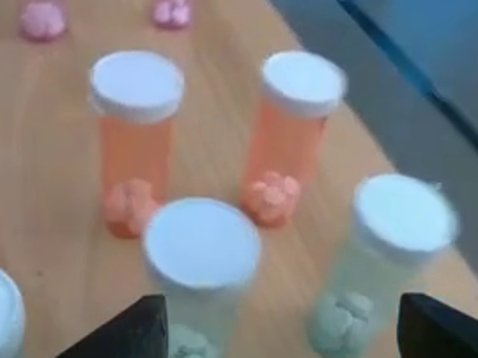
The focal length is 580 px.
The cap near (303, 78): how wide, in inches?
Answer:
1.0 inches
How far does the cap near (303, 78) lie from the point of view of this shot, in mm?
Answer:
182 millimeters
